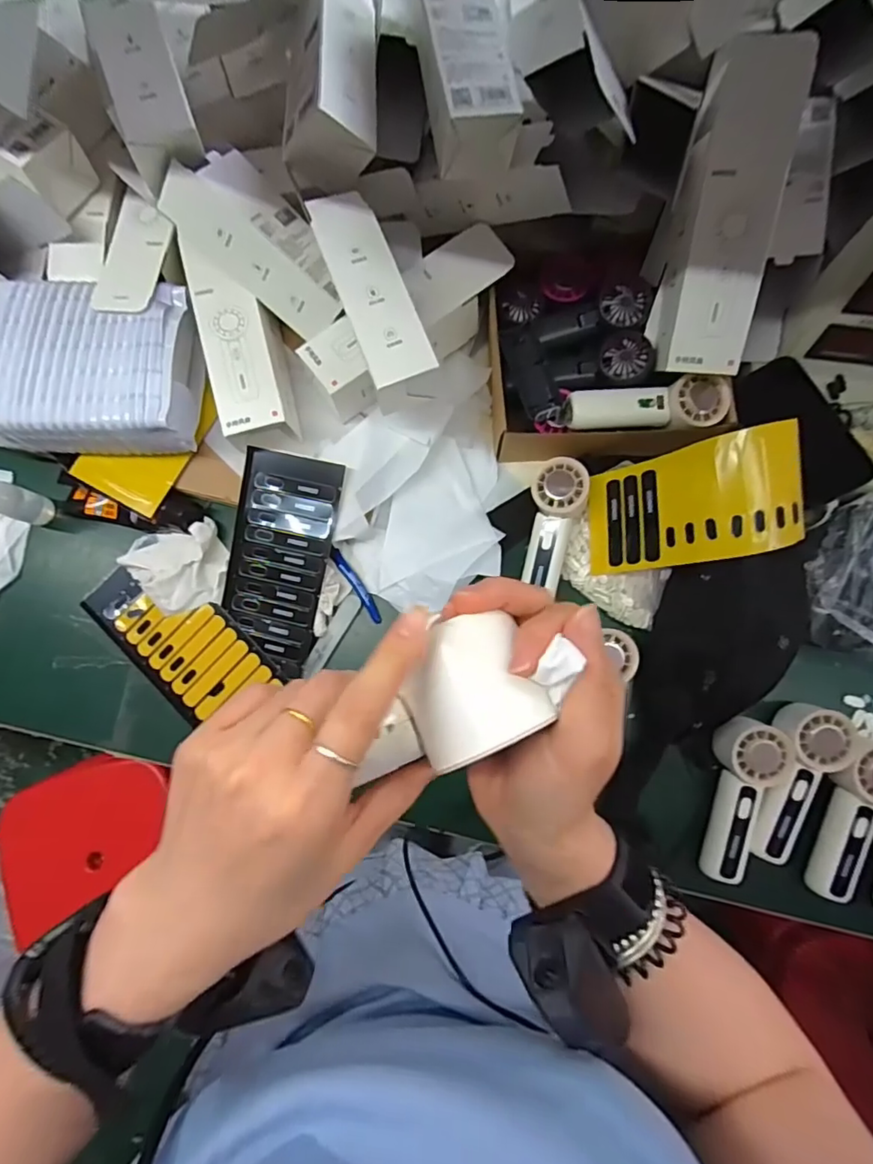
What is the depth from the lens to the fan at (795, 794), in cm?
53.7
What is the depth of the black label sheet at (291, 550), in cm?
59.4
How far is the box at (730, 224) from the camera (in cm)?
48.9
